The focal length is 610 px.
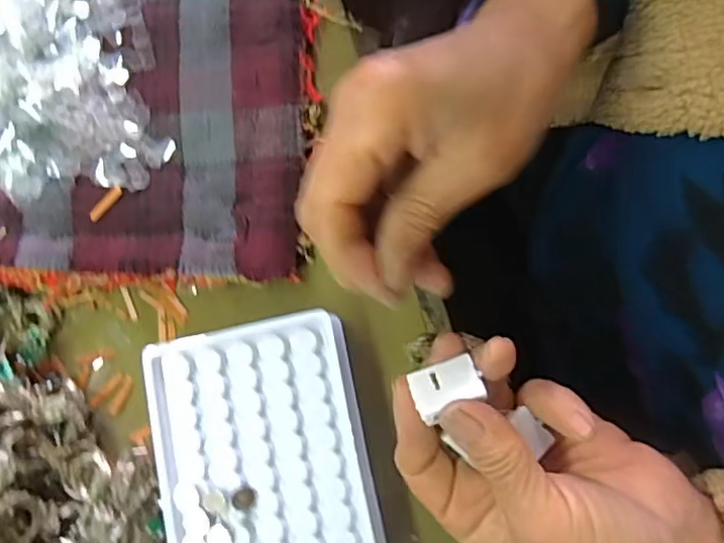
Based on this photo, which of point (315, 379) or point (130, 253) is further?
point (130, 253)

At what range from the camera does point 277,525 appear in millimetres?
282

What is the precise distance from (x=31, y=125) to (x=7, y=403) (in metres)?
0.15

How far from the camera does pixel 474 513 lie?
25.7 cm

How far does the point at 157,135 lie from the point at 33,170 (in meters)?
0.07

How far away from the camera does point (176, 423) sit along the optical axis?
0.29 meters

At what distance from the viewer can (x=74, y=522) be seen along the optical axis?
0.29m

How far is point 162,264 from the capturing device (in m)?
0.32

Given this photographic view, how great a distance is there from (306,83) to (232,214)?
0.09 meters

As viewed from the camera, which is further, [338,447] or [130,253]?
[130,253]

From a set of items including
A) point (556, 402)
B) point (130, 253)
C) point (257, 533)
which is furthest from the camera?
point (130, 253)

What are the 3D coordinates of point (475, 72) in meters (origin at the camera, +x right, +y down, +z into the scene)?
(0.038, -0.068, 0.207)

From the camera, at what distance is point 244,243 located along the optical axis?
31.6cm

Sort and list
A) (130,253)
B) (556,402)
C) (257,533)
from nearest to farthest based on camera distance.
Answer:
(556,402), (257,533), (130,253)

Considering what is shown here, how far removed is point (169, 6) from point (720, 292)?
314 mm

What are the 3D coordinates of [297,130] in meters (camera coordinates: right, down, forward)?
(-0.036, -0.077, 0.326)

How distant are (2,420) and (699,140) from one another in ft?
1.12

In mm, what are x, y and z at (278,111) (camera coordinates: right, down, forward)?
(-46, -87, 325)

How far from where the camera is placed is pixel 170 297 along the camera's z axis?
1.087ft

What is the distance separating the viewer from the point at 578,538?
0.22 m

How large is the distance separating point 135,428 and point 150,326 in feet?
0.18

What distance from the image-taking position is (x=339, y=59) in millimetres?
342
